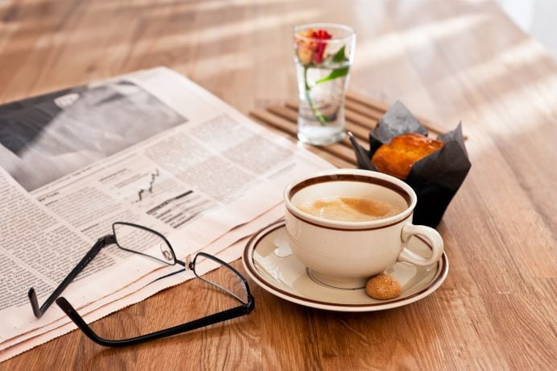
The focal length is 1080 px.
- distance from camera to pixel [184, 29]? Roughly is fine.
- Around 1466 mm.
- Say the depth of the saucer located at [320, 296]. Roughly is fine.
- Around 762 mm.
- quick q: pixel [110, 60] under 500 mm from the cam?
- No.
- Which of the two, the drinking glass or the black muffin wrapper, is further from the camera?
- The drinking glass.
